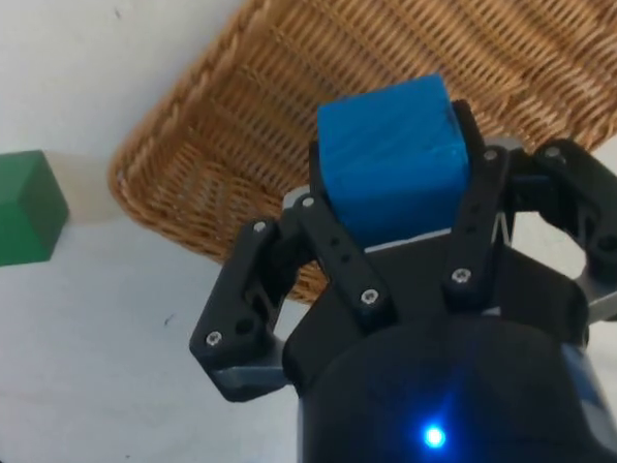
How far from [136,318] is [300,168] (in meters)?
0.201

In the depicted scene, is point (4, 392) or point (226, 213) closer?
point (226, 213)

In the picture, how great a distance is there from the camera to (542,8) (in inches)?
13.15

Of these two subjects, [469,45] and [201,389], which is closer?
[469,45]

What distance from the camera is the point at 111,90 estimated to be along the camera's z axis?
0.368 metres

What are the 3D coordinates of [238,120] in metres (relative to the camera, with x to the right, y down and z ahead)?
(-0.041, -0.064, 0.364)

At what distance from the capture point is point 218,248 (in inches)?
14.37

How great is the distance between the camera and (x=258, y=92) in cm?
35.4

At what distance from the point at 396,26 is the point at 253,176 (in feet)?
0.404

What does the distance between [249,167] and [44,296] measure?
20.4 cm

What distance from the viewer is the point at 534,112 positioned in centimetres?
35.4

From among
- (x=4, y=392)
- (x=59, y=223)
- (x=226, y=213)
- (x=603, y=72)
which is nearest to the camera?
(x=603, y=72)

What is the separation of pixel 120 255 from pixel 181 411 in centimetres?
19.9

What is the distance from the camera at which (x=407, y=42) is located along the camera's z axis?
341mm

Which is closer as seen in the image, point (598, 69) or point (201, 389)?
point (598, 69)

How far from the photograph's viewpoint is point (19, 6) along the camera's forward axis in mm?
335

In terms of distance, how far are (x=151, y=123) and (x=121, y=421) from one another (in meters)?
0.376

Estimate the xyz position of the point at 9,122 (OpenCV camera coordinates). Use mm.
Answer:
(-177, -65, 380)

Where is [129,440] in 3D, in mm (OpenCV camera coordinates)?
(-172, 202, 611)

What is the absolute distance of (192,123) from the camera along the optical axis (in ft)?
1.195

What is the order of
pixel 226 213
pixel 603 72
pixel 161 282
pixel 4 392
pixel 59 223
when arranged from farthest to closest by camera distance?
pixel 4 392
pixel 161 282
pixel 59 223
pixel 226 213
pixel 603 72

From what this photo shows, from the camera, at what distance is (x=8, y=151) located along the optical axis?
39.3 centimetres

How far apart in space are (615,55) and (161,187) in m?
0.254
